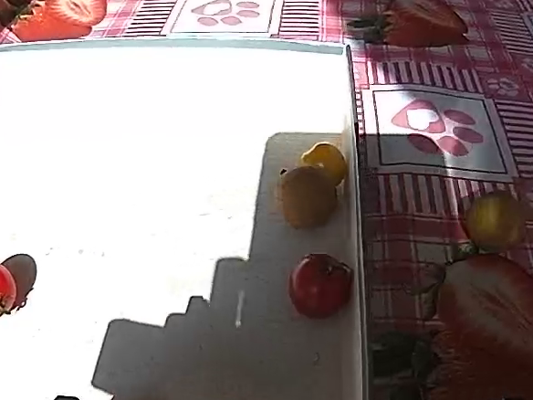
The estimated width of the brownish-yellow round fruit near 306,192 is 23 mm.
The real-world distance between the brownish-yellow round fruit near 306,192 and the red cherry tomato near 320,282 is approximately 44 mm.
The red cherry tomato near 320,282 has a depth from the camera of 194 mm.
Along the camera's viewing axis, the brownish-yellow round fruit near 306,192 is 222 mm out.
